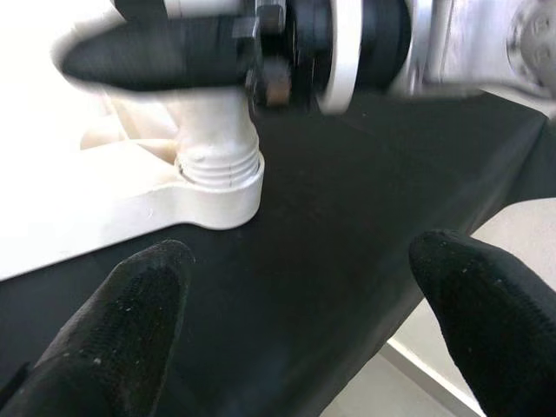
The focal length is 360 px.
Tell me by how much the socket collar at (x=218, y=164) is farther from the camera than the spot at (x=532, y=351).

0.145 m behind.

From the camera, how far is the spot at (x=288, y=34)?

The camera is 0.123 m from the spot at (x=288, y=34).

Of the two, the spot at (x=506, y=330) and the spot at (x=440, y=192), which one is farther back?

the spot at (x=440, y=192)

For the spot at (x=515, y=266) and the spot at (x=364, y=298), whose distance to the camera is larger?

Looks like the spot at (x=364, y=298).

How far away does the spot at (x=236, y=385) sit from the point where this was shot?

It's 0.174 m away.

What distance is there between the spot at (x=364, y=298) and the spot at (x=515, y=266)?

Around 0.156 m, point to point.

